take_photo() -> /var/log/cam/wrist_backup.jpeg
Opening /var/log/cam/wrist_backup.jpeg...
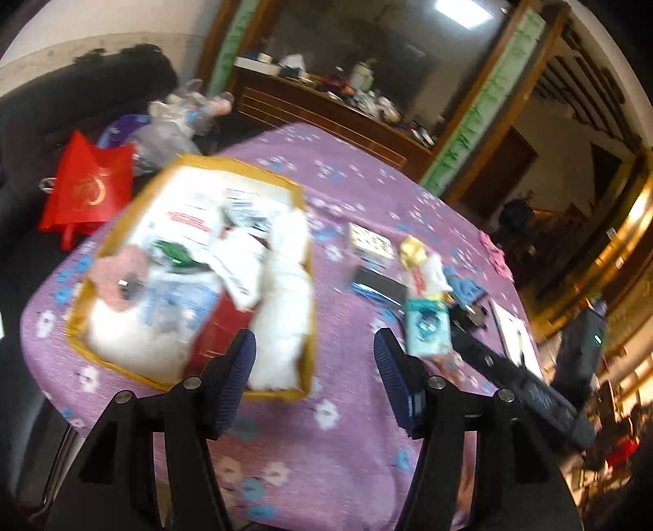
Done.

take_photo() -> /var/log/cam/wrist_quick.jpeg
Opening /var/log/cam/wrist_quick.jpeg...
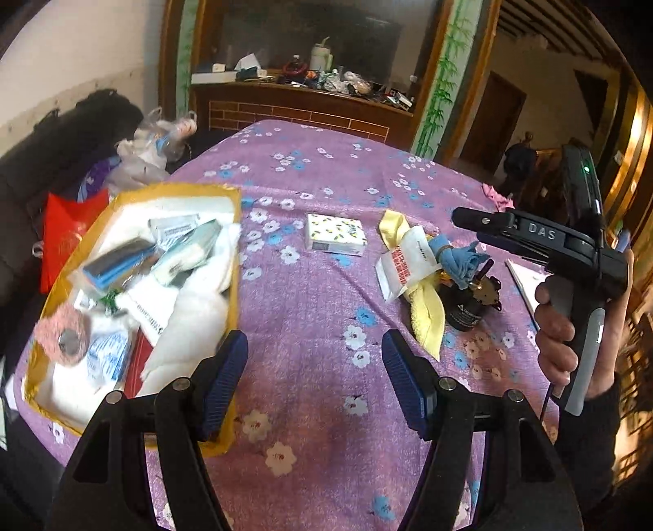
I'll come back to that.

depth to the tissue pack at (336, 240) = 29.7 centimetres.
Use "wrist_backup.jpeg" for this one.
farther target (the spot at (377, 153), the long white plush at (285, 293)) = The spot at (377, 153).
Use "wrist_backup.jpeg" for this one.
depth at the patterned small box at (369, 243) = 36.5 centimetres.
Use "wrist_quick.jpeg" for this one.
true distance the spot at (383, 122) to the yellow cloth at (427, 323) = 117.5 centimetres.
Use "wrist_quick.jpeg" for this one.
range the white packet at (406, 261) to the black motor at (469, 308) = 9.2 centimetres.
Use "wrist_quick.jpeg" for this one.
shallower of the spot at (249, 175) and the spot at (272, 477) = The spot at (272, 477).
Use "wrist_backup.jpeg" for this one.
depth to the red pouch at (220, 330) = 17.9 centimetres.
